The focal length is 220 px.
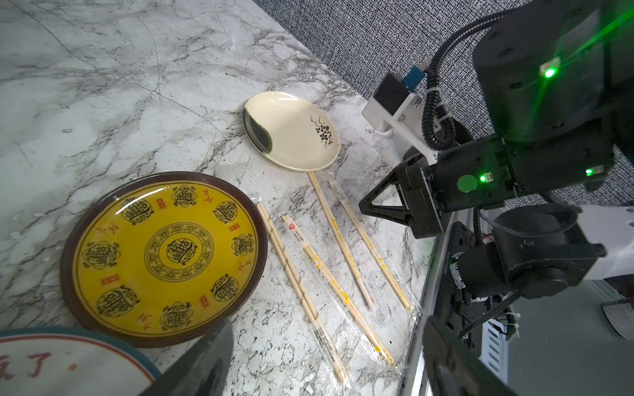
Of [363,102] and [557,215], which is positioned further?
[363,102]

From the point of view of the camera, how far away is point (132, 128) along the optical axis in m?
0.239

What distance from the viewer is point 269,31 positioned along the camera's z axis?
45.7 cm

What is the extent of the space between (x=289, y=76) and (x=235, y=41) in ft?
0.352

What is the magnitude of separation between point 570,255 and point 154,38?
1.852 ft

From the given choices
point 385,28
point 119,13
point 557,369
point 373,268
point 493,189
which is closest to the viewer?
point 493,189

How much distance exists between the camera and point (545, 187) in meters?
0.164

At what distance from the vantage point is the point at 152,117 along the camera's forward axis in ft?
0.839

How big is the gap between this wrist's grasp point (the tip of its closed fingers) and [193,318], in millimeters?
142

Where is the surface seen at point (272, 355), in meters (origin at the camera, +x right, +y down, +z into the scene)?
(-0.046, 0.127, 0.196)

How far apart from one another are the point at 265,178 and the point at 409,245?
8.91 inches

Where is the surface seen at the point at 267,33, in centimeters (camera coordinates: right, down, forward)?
(-11.6, -32.1, 45.1)

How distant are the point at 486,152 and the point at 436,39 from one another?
0.381 m

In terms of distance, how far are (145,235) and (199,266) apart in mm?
53

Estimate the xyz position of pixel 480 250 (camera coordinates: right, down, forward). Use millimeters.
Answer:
(209, 61, 297)

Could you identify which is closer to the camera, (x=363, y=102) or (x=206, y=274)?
(x=206, y=274)

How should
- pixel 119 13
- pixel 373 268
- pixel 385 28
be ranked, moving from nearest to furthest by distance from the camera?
pixel 373 268, pixel 119 13, pixel 385 28

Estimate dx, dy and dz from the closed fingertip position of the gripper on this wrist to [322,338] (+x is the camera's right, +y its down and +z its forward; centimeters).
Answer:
(-0.2, 7.5, 12.2)

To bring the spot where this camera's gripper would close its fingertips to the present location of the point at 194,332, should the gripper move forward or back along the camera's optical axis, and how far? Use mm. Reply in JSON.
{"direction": "forward", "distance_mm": 77}

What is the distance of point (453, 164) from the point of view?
0.628 feet

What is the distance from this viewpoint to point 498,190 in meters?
0.181

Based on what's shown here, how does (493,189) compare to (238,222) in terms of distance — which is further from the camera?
(238,222)

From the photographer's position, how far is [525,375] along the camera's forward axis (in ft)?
1.002

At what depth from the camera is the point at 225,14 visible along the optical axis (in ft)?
1.378

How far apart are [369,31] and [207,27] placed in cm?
32.4

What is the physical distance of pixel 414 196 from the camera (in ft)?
0.654

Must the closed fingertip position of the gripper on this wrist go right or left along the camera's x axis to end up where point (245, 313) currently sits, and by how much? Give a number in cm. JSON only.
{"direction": "left", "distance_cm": 7.3}
